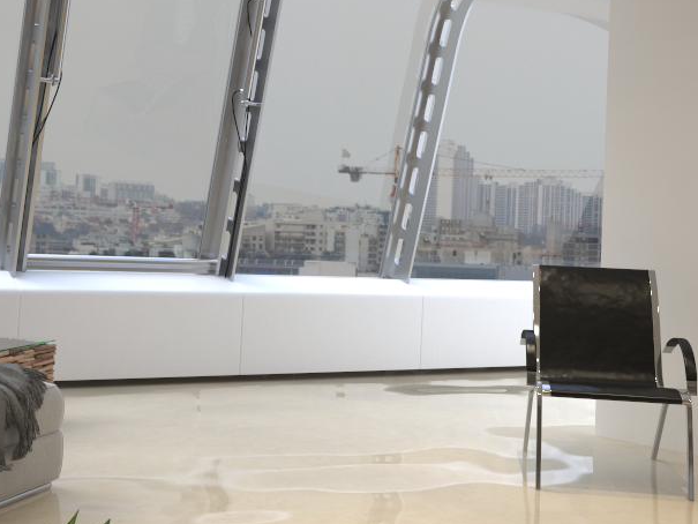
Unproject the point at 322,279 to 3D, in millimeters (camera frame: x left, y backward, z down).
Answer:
(203, -7840, 134)

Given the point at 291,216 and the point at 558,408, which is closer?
the point at 558,408

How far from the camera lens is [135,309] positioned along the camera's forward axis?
682 centimetres

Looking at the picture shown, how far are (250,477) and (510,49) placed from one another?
4.98 m

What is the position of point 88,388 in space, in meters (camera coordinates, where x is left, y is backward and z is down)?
(1.69, -6.68, 0.82)

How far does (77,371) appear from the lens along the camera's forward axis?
6640 mm

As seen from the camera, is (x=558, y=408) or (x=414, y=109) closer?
(x=558, y=408)

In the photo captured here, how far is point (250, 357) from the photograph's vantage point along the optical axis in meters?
7.27

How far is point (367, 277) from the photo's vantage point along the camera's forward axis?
27.4 feet

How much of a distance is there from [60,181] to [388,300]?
2.59 m

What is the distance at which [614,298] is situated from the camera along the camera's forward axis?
524 cm

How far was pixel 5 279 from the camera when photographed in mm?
6523

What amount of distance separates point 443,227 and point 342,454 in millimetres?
3822

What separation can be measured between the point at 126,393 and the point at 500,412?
2.37 meters

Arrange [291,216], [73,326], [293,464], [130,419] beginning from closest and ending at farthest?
[293,464] < [130,419] < [73,326] < [291,216]

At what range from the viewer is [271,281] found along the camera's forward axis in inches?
298

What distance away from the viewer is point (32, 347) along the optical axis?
540 centimetres

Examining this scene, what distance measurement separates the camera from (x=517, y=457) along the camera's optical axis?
515 cm

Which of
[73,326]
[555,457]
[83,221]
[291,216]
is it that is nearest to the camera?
[555,457]

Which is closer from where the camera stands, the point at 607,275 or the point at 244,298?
the point at 607,275

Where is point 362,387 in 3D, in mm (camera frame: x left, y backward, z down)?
(-97, -7301, 881)

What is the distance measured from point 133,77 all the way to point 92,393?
2.11 meters

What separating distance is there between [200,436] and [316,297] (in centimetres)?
238
